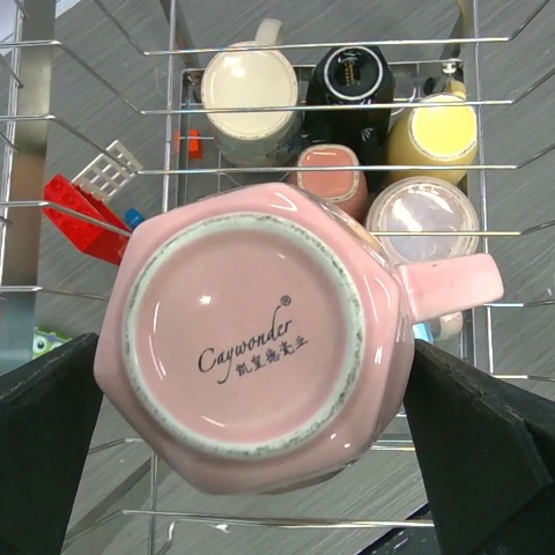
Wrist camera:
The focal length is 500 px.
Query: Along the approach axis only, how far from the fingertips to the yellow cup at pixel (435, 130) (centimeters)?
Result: 26.6
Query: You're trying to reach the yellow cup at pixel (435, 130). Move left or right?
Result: right
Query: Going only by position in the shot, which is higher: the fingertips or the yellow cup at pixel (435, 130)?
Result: the yellow cup at pixel (435, 130)
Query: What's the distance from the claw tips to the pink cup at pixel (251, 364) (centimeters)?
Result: 4.6
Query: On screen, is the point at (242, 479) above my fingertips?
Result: no
